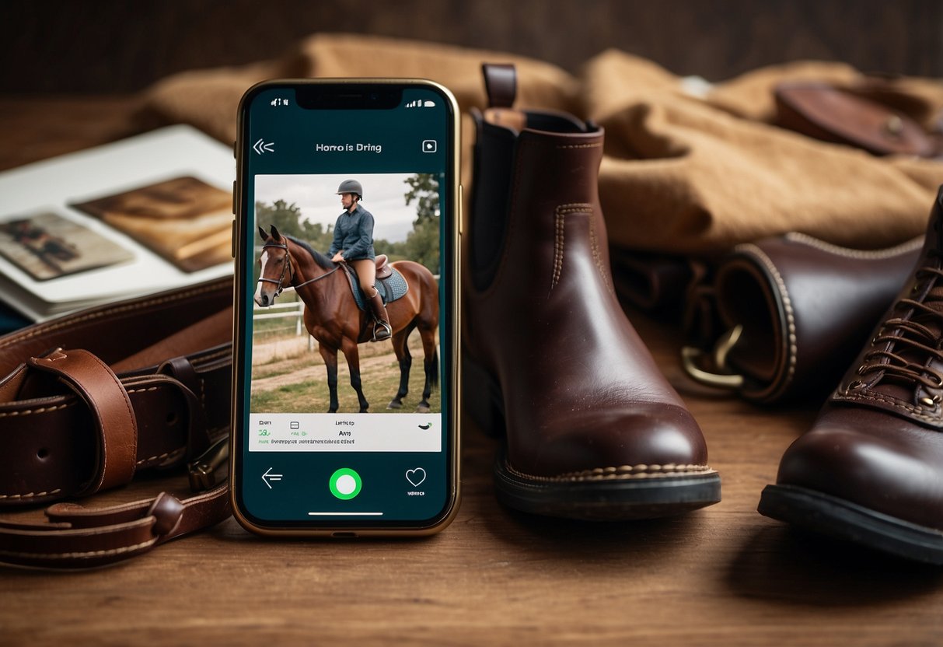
Input: Camera distance of the metal buckle at (717, 362)? In cm, please. Roughly is fine. Leave out the unit.
Output: 56
Input: Is the smartphone at (347, 309) small enough across to fit a 5cm opening? True or false?
Output: false
Input: What's the range from the camera to the brown leather riding boot at (562, 333)? In cm, please. Roughly is fine. Leave out the unit.
Output: 46
Input: The smartphone at (347, 309), length end to end? In cm, please. Roughly is fine. Leave out the unit.
Output: 16
Input: How wide does the metal buckle at (717, 362) measure? In cm, please. Roughly is fine. Leave out the unit.
Output: 3
Input: Please compute the straight-line distance between the metal buckle at (717, 362) and the brown leather riding boot at (562, 333). In cm, please. Roughly is fine. Leave out the unit.
Output: 12
